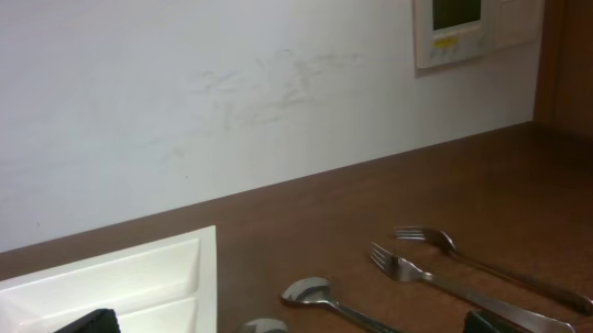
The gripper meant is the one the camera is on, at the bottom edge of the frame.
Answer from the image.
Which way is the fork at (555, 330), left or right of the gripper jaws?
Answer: Right.
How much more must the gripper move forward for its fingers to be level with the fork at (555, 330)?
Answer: 137 millimetres.
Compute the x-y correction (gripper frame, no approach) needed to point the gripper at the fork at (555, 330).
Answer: 209 millimetres to the right, 138 millimetres down.
